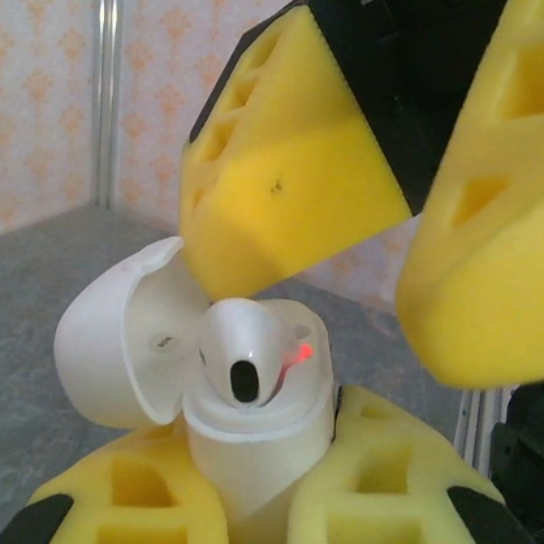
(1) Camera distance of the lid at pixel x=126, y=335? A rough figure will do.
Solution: Around 7 cm.
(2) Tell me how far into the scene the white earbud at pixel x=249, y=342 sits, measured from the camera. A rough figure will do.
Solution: Around 7 cm.
